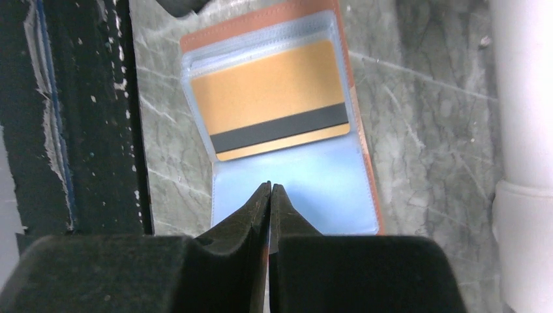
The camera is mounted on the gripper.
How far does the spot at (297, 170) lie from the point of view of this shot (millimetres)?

175 millimetres

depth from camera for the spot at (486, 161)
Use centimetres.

17 centimetres

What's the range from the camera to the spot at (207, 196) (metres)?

0.21 metres

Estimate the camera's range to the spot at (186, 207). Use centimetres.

21 centimetres

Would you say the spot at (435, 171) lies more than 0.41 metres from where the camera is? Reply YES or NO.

NO

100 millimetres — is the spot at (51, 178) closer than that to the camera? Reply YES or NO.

NO

